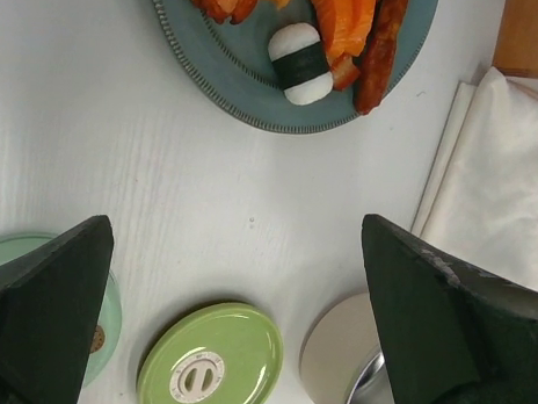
A tray lid slides in from the camera's right side. Which is hidden last: the food near x=295, y=49 or the lime-green round lid near x=212, y=369?
The lime-green round lid.

Which way, left or right in the camera's view, would the lime-green round lid near x=212, y=369 move if kicked on the side turned toward the food near x=295, y=49?
Left.

On which side should I place a label so it sits over the cream cloth near x=510, y=180, right or left?
Right.

